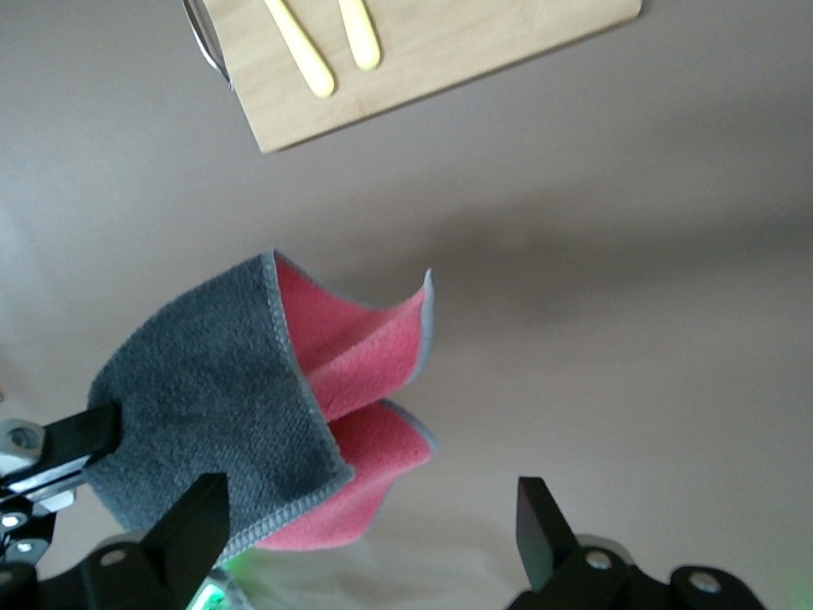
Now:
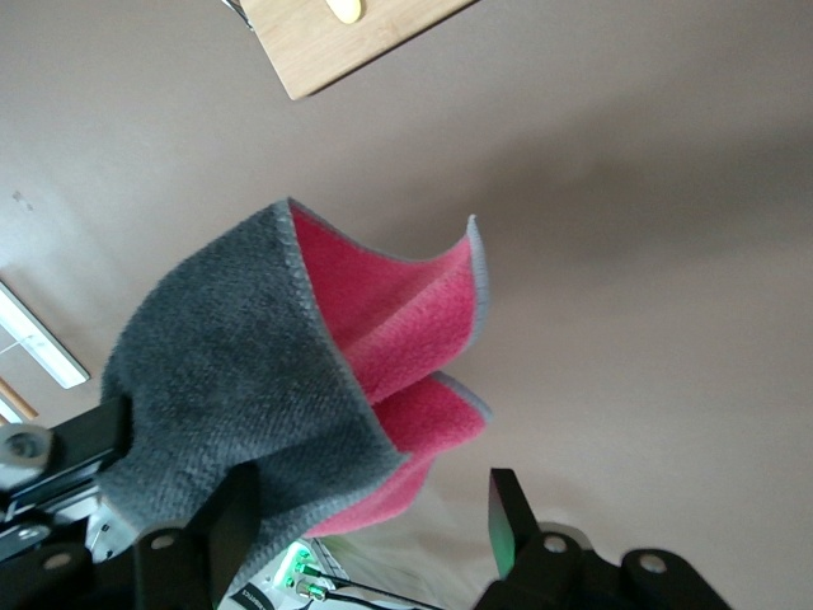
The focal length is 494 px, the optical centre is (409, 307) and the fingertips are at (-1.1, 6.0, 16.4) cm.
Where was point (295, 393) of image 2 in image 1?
[263, 408]
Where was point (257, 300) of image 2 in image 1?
[240, 331]
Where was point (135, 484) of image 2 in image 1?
[117, 472]
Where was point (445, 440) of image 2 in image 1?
[392, 461]
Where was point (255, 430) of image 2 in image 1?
[228, 436]
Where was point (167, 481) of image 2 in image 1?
[142, 469]
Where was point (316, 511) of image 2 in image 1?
[278, 513]
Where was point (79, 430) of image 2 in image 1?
[68, 429]
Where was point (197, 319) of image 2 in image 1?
[188, 343]
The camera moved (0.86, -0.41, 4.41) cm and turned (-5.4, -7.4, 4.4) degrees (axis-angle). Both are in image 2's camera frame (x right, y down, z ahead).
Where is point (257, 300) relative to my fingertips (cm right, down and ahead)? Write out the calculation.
Same point in image 1: (240, 331)
Lens distortion: small
Corrected for the turn = (240, 331) rotated by (5.4, 7.4, -4.4) degrees = (309, 294)
Disparity in x = 309 - 257 = 52 px
Pixels from centre = 309 - 409 = -100 px
Depth = (focal length × move right - pixels from centre × move ahead) / disparity = (494 × 0.86 - (-100) × 4.41) / 52 = (424.84 - (-441)) / 52 = 865.84 / 52 = 16.7 cm
Right of the camera = (x - centre x) × depth / focal length = (257 - 409) × 16.7 / 494 = -5.1 cm
Down from the camera = (y - centre y) × depth / focal length = (300 - 307) × 16.7 / 494 = -0.2 cm
From the fingertips = (right, down, depth) - fingertips = (-5.1, -0.2, 16.7) - (-1.1, 6.0, 16.4) = (-4.0, -6.2, 0.3) cm
Between the fingers? no
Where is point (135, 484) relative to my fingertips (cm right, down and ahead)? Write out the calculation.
Same point in image 1: (117, 472)
Lens distortion: small
Corrected for the turn = (117, 472) rotated by (5.4, 7.4, -4.4) degrees = (214, 431)
Disparity in x = 214 - 135 = 79 px
Pixels from centre = 214 - 409 = -195 px
Depth = (focal length × move right - pixels from centre × move ahead) / disparity = (494 × 0.86 - (-195) × 4.41) / 79 = (424.84 - (-859.95)) / 79 = 1284.79 / 79 = 16.3 cm
Right of the camera ≈ -9.2 cm
Down from the camera ≈ 5.9 cm
From the fingertips = (right, down, depth) - fingertips = (-9.2, 5.9, 16.3) - (-1.1, 6.0, 16.4) = (-8.1, -0.1, -0.1) cm
Between the fingers? no
